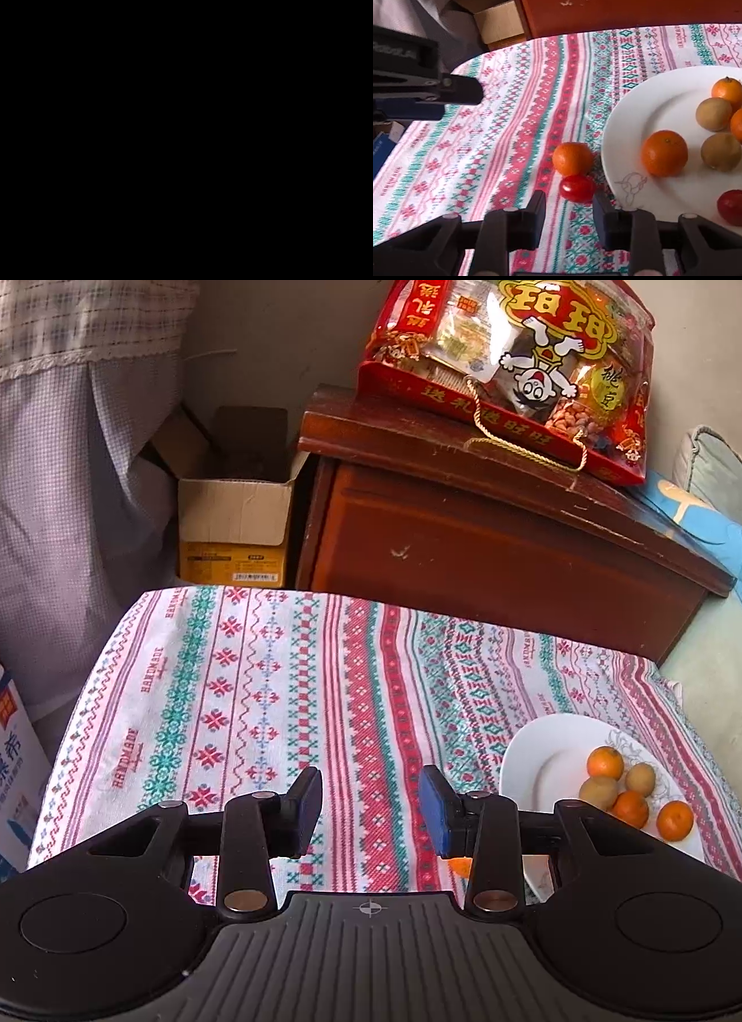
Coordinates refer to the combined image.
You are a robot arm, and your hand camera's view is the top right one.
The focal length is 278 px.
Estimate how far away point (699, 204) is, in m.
0.158
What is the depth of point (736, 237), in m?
0.068
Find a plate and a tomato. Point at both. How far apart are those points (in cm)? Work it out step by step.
Plate: at (629, 120), depth ≈ 22.2 cm
Tomato: at (576, 188), depth ≈ 18.0 cm
Difference in the image plane ≈ 6.4 cm
Depth difference = 22.2 − 18.0 = 4.2 cm
Distance = √(difference in the image plane² + depth difference²) = √(6.4² + 4.2²) = 7.7 cm
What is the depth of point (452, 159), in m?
0.256
